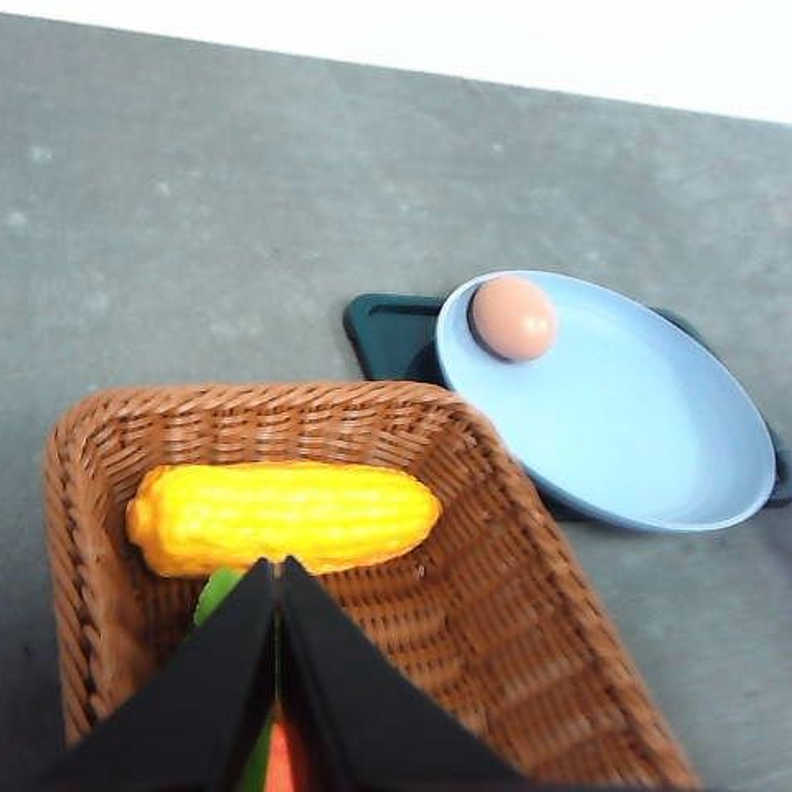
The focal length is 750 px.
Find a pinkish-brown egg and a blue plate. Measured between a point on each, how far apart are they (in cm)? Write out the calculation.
Pinkish-brown egg: pixel (513, 312), depth ≈ 45.8 cm
Blue plate: pixel (631, 424), depth ≈ 47.2 cm
Offset in the image plane ≈ 10.4 cm
Depth offset = 47.2 − 45.8 = 1.4 cm
Distance = √(offset in the image plane² + depth offset²) = √(10.4² + 1.4²) = 10.5 cm
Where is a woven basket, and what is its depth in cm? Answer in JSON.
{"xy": [490, 617], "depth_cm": 31.5}
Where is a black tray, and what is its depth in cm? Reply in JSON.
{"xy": [388, 325], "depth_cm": 47.9}
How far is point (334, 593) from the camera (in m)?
0.325
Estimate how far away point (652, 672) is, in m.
0.357
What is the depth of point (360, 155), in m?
0.625
